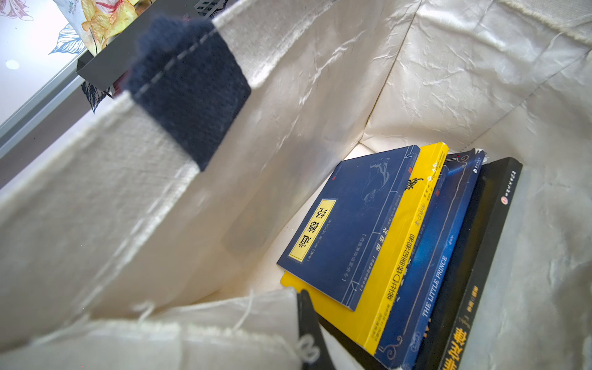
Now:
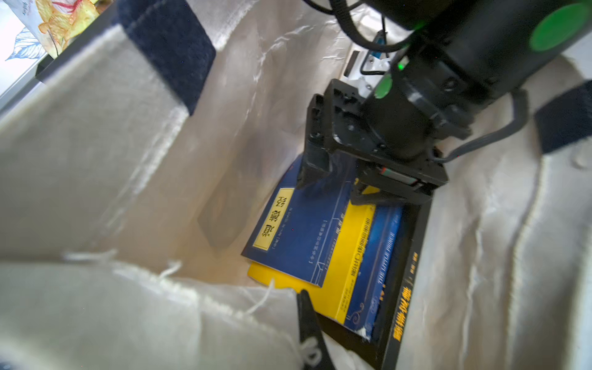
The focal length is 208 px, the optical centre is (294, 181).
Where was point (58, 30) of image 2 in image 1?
[99, 29]
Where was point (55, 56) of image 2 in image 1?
[94, 53]
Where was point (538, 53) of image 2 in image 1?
moved
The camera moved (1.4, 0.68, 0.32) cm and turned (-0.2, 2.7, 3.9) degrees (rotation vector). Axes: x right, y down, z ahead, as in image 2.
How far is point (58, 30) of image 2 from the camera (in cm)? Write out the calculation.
Match in image 1: (99, 29)
Lens distortion: small, but non-square pixels can throw off triangulation
Depth by eye ≈ 33.0 cm
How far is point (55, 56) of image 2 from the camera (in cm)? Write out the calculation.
Match in image 1: (94, 53)
Lens distortion: small, but non-square pixels can throw off triangulation
Depth by eye ≈ 34.6 cm
